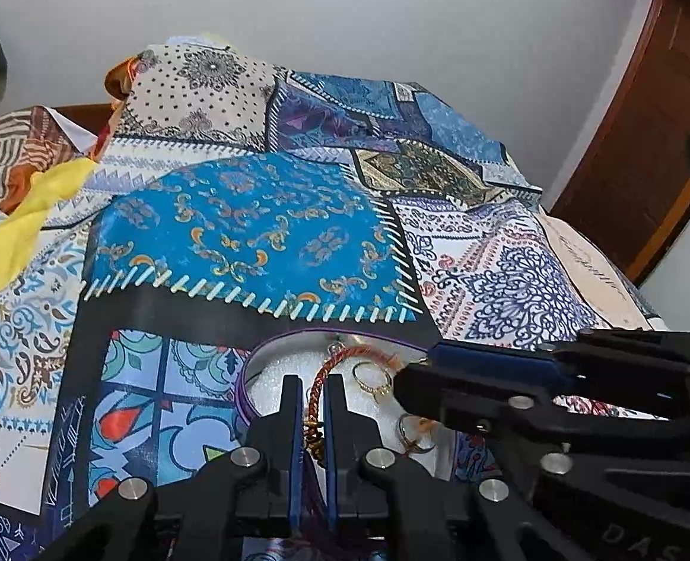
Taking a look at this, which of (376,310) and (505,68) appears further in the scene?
(505,68)

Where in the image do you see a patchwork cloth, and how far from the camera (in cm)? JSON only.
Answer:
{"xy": [256, 221], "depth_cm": 25.4}

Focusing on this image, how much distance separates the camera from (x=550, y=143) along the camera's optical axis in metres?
1.798

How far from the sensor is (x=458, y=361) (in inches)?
5.25

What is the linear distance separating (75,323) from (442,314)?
9.18 inches

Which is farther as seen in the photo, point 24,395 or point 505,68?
point 505,68

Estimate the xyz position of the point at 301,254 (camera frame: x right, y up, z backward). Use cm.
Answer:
(-2.9, 1.8, -24.4)

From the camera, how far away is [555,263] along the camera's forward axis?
277 millimetres

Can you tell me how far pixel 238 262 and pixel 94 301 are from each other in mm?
91

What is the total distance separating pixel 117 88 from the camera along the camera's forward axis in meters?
0.506

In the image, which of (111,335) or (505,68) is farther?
(505,68)

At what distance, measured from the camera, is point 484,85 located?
4.816 ft

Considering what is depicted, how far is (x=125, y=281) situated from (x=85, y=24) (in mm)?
1405

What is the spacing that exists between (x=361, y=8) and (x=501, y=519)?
1525 millimetres

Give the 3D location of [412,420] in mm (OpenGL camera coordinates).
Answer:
(31, -63, -154)

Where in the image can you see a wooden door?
[671, 120]

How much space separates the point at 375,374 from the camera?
17.1cm

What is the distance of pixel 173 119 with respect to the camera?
43.1 centimetres

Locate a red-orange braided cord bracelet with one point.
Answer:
[318,387]

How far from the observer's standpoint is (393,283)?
255mm
